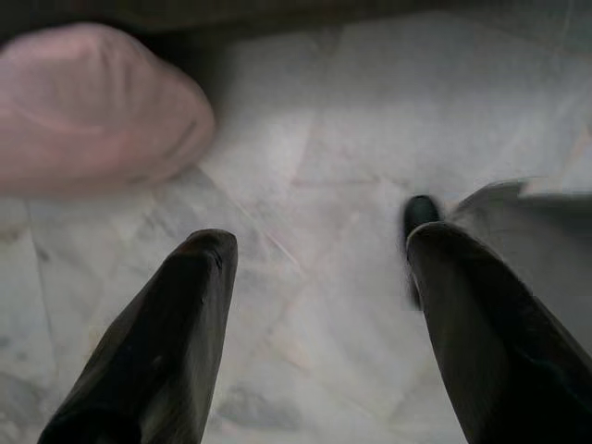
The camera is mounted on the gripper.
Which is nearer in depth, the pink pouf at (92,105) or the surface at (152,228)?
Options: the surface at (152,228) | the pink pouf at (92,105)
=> the pink pouf at (92,105)
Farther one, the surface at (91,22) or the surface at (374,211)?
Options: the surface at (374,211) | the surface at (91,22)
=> the surface at (374,211)
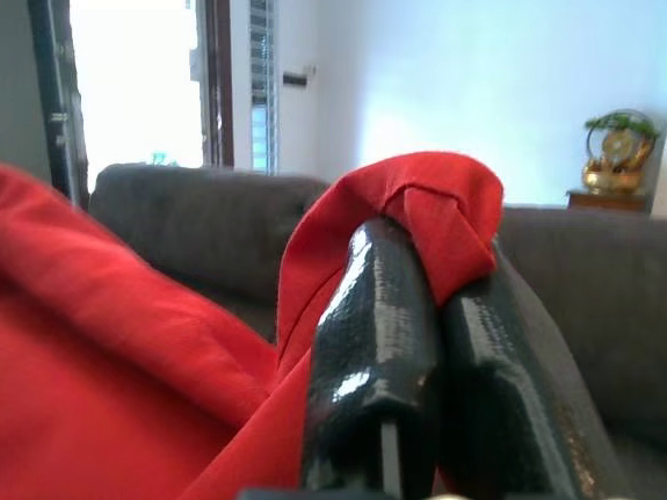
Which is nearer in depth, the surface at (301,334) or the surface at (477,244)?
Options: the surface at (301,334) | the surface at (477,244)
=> the surface at (477,244)
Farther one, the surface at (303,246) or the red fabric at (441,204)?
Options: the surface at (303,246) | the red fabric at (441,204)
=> the surface at (303,246)
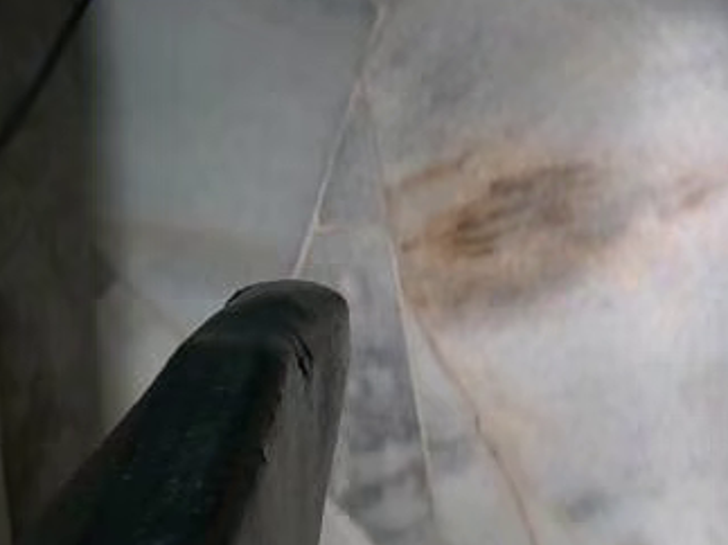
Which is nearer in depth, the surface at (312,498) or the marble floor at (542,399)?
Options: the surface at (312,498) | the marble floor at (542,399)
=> the surface at (312,498)
